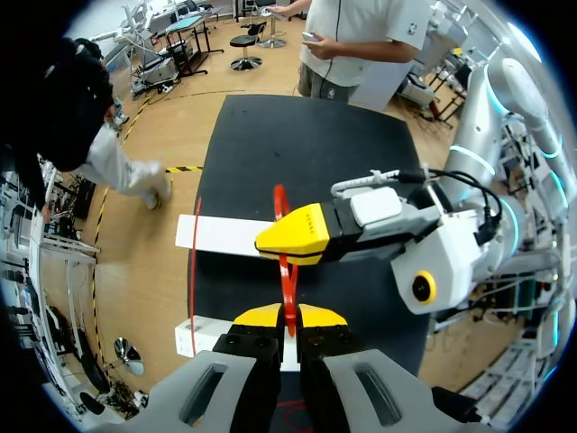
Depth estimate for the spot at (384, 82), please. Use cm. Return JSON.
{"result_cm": 121.0}
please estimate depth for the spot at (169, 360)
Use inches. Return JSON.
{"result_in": 36.6}
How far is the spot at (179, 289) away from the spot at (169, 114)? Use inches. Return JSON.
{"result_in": 63.9}
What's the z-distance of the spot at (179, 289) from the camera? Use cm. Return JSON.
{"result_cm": 107.7}
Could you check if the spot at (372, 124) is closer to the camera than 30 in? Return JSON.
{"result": true}
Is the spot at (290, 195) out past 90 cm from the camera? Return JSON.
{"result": false}
